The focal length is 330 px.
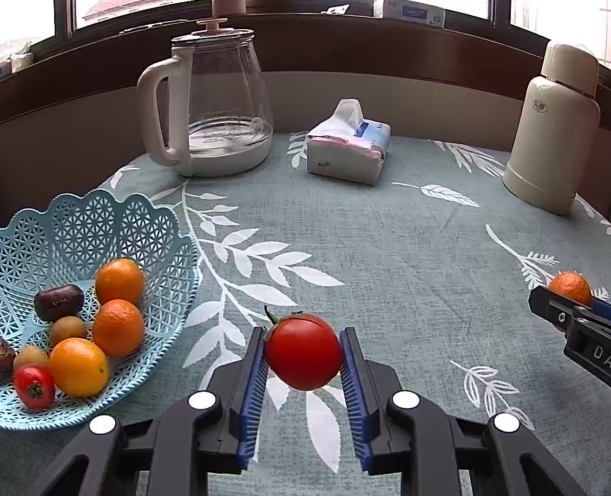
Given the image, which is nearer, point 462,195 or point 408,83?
point 462,195

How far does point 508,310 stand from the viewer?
0.24 metres

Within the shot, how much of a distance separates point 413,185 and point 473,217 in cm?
9.3

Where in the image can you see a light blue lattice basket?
[7, 247]

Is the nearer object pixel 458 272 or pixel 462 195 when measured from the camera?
pixel 458 272

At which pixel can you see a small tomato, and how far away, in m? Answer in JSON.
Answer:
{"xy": [33, 388], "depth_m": 0.130}

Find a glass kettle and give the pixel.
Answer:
(218, 106)

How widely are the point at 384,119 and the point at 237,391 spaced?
629mm

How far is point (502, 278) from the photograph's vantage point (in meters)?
0.27

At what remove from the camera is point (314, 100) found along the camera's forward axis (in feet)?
1.94

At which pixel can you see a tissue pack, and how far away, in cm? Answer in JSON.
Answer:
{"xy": [348, 150], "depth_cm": 39.4}

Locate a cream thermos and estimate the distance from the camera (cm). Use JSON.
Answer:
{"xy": [554, 128], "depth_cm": 33.7}

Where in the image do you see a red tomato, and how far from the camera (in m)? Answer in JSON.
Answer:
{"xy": [303, 351], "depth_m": 0.104}

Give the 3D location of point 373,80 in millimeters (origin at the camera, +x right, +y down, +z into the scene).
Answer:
(129, -320, 572)

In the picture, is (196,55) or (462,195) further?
(462,195)

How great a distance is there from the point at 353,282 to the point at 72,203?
0.849 feet

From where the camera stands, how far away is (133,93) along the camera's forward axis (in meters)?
0.55

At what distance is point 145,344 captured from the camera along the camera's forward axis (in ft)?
0.65

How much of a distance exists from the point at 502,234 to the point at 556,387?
7.45 inches

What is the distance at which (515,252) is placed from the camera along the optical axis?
30.1 centimetres

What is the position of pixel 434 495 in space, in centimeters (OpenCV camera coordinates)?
(2.3, 4.4, 4.4)

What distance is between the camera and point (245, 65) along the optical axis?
37.7 cm

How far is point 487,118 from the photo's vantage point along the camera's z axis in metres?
0.60
